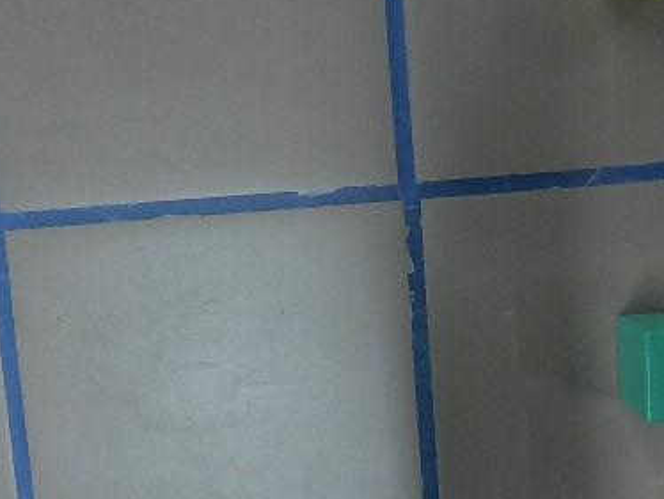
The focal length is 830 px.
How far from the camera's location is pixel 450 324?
0.48 m

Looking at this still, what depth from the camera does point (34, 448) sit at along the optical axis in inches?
19.84

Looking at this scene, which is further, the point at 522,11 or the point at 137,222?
the point at 137,222

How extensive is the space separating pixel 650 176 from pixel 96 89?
1.024ft

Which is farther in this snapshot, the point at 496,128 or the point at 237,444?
the point at 237,444

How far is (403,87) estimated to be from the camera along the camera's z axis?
458mm

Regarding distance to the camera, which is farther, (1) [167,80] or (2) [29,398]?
(2) [29,398]

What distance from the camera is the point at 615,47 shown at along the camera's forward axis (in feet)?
1.47

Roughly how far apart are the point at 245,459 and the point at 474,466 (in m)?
0.14

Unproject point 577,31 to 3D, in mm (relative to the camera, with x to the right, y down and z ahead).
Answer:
(134, -119, 448)

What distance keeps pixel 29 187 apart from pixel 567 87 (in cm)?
30.7

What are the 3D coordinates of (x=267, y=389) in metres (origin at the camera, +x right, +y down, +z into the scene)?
(-0.038, 0.083, 0.490)

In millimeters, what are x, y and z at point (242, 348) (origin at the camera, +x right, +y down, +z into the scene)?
(-52, 58, 487)

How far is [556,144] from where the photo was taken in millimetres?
458

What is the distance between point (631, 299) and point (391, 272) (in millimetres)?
138

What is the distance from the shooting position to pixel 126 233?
48.0 cm

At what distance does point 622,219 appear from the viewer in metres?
0.46

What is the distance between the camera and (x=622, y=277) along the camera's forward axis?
1.534 feet

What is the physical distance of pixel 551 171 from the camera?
18.15 inches

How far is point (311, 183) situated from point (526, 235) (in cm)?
12.5

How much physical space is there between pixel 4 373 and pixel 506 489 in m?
0.31
